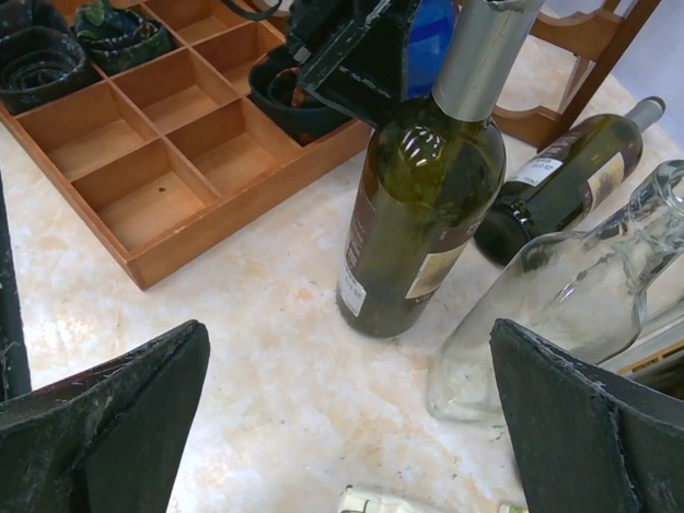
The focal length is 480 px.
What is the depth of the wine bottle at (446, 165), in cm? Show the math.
Physical size ≈ 7.2 cm
Edges: (367, 147), (503, 178)
Size in the image = √((503 - 367)² + (178 - 147)²) = 139 px
Depth = focal length × physical size / size in the image = 480 × 7.2 / 139 = 24.9 cm
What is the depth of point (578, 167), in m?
0.420
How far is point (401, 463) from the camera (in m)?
0.347
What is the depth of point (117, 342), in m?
0.359
